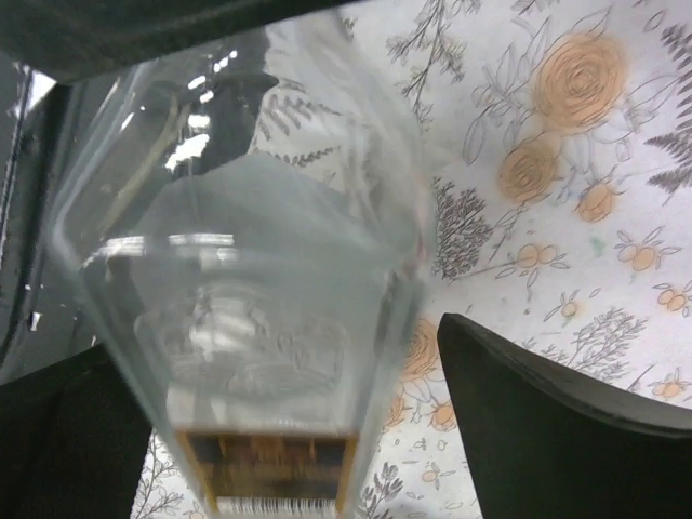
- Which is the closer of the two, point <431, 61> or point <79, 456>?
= point <79, 456>
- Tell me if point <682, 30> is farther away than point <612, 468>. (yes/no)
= yes
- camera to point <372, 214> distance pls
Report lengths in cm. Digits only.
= 21.7
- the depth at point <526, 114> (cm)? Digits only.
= 21.0
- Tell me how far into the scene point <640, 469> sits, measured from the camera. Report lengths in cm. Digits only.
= 6.2
